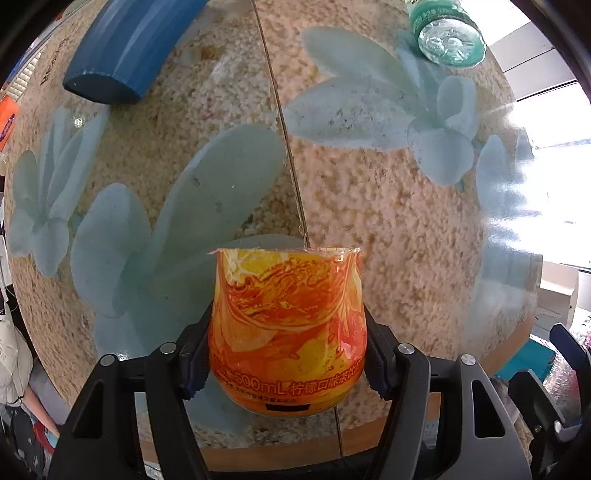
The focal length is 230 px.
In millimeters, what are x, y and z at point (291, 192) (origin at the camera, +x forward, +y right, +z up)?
(120, 0, 29)

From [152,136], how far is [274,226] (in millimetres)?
96

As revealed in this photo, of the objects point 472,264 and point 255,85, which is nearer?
point 255,85

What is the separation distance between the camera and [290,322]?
0.198 ft

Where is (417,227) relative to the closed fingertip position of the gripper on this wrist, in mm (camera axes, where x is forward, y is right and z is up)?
(0, 82, 46)

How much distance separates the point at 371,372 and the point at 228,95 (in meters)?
0.160

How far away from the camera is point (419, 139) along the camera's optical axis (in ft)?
0.410

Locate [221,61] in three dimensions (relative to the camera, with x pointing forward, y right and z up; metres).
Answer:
(0.107, -0.045, 0.120)

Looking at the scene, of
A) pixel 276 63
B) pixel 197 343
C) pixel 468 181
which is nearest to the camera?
pixel 197 343

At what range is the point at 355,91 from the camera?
118mm

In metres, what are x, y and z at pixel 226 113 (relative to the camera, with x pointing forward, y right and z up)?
(0.112, -0.037, 0.077)

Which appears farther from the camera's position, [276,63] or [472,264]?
[472,264]

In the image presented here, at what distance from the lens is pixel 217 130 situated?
0.113 metres

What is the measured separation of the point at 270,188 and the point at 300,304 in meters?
0.076

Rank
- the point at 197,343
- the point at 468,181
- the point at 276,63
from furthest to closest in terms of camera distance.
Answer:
1. the point at 468,181
2. the point at 276,63
3. the point at 197,343

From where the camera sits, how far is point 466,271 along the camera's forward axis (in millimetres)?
140

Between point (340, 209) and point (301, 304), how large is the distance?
7.8 centimetres

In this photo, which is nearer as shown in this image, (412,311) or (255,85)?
(255,85)

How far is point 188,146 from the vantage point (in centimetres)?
11.2

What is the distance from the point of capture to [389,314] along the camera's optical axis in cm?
13.5

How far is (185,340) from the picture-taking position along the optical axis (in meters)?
0.078

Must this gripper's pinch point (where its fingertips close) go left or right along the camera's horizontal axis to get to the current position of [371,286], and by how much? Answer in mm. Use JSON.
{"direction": "right", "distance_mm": 49}

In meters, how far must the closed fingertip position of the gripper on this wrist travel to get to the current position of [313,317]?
0.072

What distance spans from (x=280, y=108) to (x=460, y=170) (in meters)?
0.139

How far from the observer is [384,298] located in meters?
0.133

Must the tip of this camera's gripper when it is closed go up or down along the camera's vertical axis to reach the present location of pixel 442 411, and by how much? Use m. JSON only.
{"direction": "down", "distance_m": 0.026}
